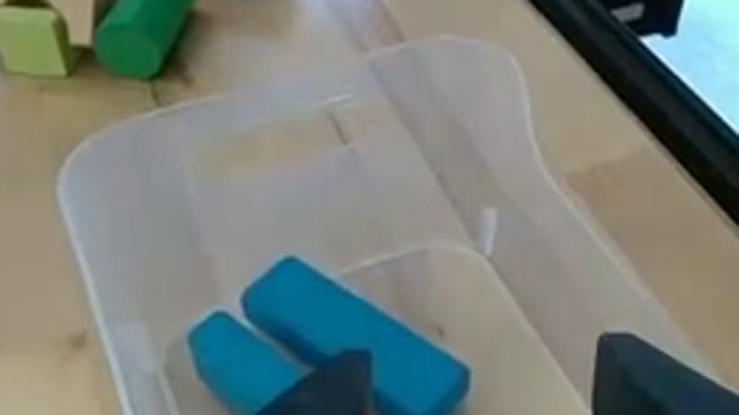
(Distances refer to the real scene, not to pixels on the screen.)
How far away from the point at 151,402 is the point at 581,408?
0.136m

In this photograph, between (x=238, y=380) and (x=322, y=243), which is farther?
(x=322, y=243)

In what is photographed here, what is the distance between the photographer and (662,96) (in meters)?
0.382

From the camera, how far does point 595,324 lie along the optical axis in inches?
11.97

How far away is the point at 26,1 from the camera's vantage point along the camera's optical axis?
404mm

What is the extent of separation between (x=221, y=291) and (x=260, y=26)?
166 mm

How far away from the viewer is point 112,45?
398 mm

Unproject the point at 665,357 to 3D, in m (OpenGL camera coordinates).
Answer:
(0.032, -0.016, -0.098)

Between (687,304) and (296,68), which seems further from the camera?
(296,68)

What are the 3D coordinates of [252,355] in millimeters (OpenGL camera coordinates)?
(-35, -44, -267)

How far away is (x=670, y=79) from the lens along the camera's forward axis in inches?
15.36

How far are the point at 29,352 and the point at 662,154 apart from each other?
251 mm

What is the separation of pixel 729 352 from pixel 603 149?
10.5 cm

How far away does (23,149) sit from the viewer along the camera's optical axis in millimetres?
376

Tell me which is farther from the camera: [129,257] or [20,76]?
[20,76]

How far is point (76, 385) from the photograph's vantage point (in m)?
0.292

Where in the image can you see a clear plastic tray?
(305,176)

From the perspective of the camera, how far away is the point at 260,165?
1.198 ft
